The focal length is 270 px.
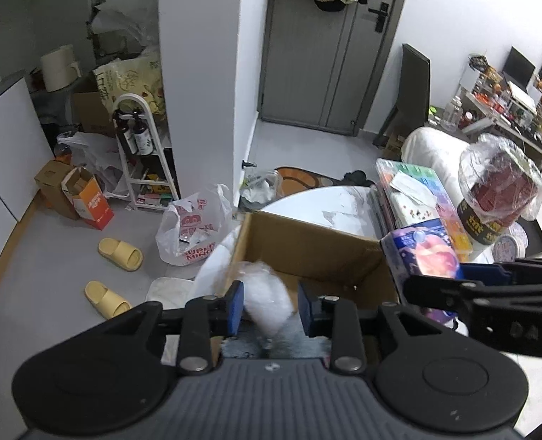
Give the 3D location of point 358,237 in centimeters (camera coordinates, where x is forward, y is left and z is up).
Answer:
(25.2, -8.7, -1.7)

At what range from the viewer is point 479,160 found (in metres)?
0.28

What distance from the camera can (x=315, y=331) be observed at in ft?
0.34

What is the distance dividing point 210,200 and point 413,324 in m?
0.97

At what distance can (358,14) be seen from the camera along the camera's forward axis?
45.48 inches

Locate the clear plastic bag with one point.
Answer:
[267, 303]

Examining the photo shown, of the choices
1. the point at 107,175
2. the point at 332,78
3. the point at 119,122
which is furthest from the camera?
the point at 332,78

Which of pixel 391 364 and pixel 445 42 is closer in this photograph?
pixel 391 364

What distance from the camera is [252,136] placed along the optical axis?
1.58 metres

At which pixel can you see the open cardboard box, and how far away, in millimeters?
(310, 250), 278 millimeters

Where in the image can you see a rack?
(143, 154)

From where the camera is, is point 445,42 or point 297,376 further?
point 445,42

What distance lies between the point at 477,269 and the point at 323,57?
1691 millimetres

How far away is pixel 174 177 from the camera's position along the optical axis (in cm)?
108.8

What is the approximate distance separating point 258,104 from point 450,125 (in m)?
1.31

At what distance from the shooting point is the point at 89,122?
3.811 feet

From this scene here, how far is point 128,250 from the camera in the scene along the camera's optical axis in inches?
39.90

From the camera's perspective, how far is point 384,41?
1258mm

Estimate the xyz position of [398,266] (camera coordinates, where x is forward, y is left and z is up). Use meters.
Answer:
(0.156, -0.083, -0.030)

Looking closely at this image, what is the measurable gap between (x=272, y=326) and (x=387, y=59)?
5.821 ft
